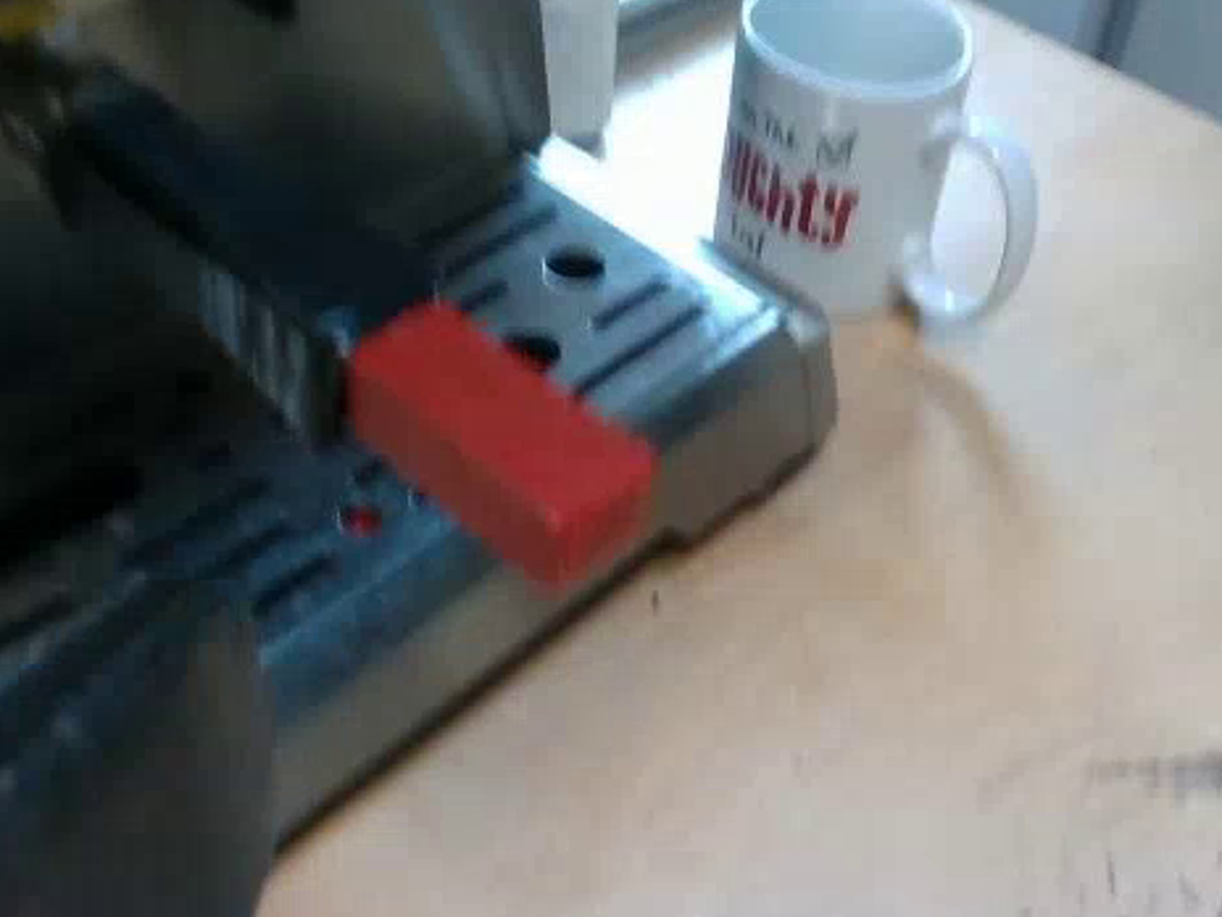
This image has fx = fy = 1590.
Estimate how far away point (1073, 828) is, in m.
0.422
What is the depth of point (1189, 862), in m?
0.418
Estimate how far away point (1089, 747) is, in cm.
44.3
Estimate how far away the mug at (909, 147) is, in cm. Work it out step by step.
Physical span: about 10.1 cm
Edges: (729, 128), (1028, 161)
Span in pixels = sqrt((1028 - 729)^2 + (161 - 128)^2) = 301 px
Depth = focal length * physical span / span in pixels = 1590 * 10.1 / 301 = 53.4 cm
